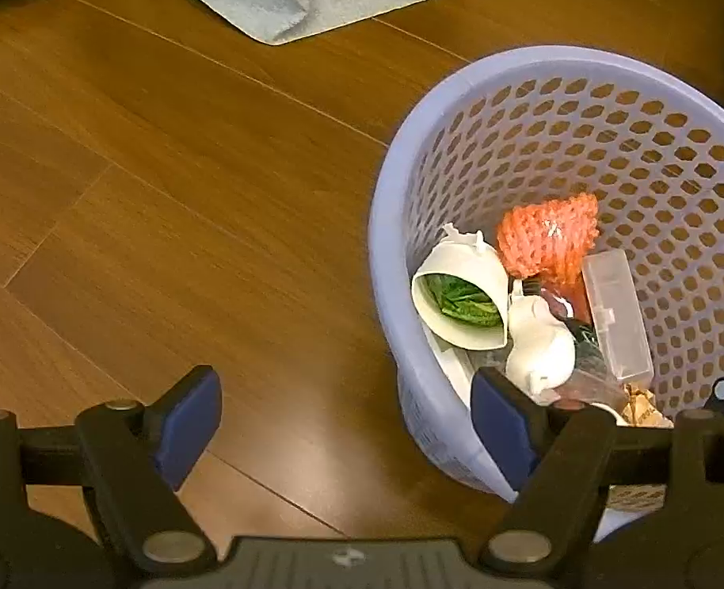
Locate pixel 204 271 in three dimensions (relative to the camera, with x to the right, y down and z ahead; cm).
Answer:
(-11.6, -1.6, 42.6)

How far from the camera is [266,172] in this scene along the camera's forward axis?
461mm

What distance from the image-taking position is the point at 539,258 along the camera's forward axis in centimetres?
30.4

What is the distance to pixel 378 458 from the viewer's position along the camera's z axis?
37.4cm

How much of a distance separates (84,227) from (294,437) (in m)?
0.237

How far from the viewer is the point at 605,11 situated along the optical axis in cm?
57.7

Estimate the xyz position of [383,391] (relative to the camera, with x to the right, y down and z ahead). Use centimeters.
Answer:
(1.5, 6.5, 39.4)

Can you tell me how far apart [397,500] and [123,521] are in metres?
0.317

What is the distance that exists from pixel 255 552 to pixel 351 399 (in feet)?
1.081

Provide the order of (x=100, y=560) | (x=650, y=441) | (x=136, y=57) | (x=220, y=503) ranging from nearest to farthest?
(x=100, y=560)
(x=650, y=441)
(x=220, y=503)
(x=136, y=57)

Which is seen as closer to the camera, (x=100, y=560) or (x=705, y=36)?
(x=100, y=560)

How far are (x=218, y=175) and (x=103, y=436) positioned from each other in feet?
1.304

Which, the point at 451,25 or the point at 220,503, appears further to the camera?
the point at 451,25

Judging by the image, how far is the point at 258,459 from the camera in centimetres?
37.1

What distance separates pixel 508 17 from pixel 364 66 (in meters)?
0.179

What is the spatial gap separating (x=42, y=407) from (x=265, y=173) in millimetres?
251

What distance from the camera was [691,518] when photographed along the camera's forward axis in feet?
0.210

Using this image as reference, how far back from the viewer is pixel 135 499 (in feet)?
0.236

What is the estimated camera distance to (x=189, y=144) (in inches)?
18.46

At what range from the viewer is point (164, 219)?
1.449 feet

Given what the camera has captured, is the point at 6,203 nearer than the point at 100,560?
No

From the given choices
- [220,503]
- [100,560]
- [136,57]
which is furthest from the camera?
[136,57]

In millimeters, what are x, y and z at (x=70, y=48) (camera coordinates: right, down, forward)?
(-304, -249, 518)
